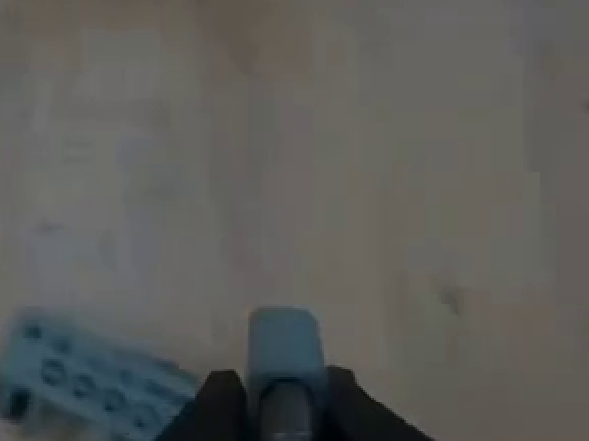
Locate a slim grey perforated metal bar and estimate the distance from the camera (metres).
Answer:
[278,372], 0.087 metres

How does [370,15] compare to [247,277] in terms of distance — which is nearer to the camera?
[247,277]

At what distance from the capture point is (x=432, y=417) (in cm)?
16.7

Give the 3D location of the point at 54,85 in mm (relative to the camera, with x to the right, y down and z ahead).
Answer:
(-63, -36, 173)

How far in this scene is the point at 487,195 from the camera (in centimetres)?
18.3

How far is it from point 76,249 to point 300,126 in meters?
0.066

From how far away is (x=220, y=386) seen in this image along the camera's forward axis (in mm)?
97

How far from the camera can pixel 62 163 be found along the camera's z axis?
0.168 m

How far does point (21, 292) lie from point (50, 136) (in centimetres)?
4.1

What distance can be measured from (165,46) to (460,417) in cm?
12.2

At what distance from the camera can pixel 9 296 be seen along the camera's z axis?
0.517 feet

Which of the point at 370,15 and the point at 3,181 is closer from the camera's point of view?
the point at 3,181

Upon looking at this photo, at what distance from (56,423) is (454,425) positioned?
0.318ft

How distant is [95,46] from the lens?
0.583ft

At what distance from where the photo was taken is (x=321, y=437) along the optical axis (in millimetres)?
88

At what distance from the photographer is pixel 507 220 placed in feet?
0.599

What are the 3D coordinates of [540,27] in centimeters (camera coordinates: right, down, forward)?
(6.5, -5.2, 19.8)
